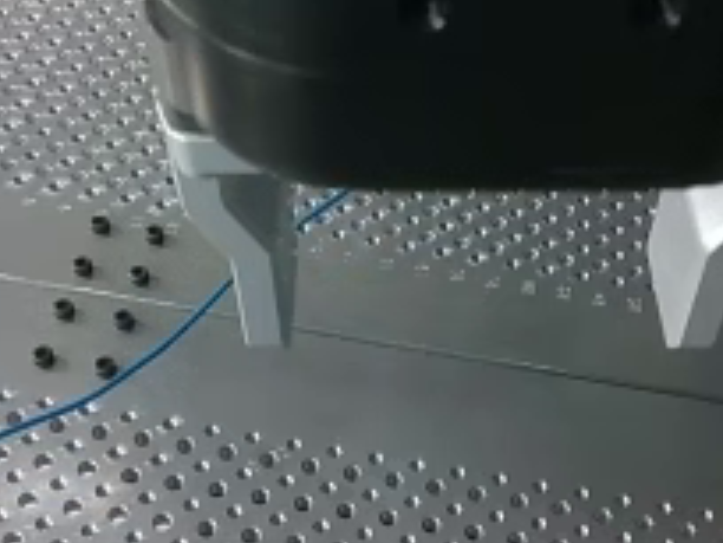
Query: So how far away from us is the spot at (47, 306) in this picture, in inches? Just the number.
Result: 21.8
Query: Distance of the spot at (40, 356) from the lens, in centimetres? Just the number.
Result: 53.2
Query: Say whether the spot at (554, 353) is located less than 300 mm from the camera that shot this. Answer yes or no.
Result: No
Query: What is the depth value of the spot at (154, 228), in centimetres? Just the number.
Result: 59.2
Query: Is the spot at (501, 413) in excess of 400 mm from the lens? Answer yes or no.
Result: Yes
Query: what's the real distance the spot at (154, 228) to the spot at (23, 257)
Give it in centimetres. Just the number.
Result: 6.9
